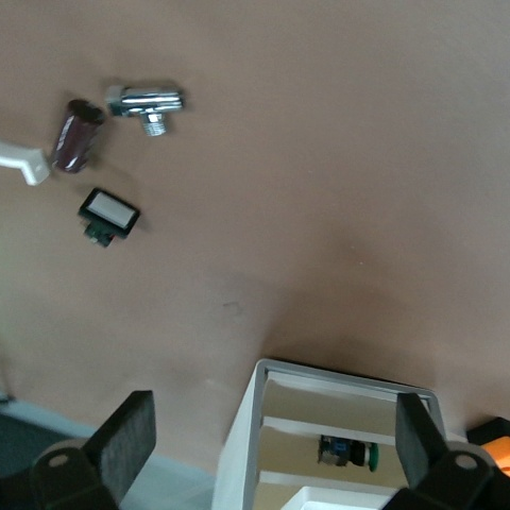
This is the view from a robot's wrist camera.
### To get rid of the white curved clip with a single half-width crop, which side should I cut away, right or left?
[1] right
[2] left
2

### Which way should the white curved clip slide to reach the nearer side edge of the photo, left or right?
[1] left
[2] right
1

